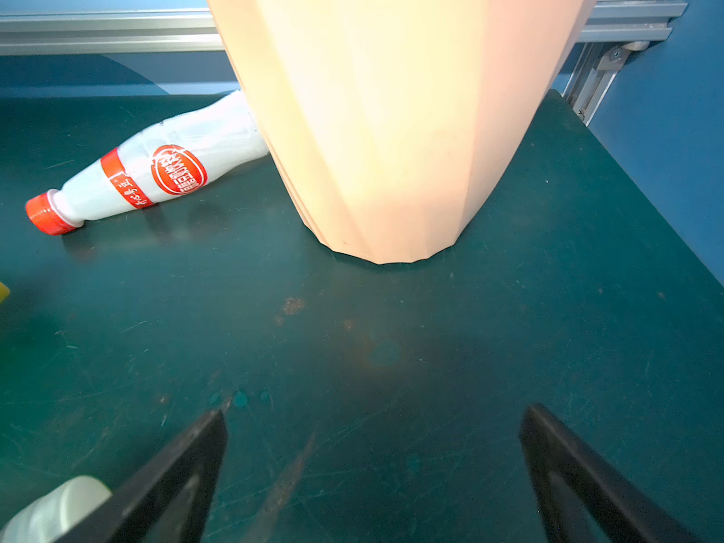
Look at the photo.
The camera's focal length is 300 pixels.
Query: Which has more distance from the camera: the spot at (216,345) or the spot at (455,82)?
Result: It's the spot at (216,345).
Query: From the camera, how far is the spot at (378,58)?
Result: Its depth is about 10 cm.
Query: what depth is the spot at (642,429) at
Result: Maybe 16 cm.
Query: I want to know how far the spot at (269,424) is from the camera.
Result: That's 17 cm.
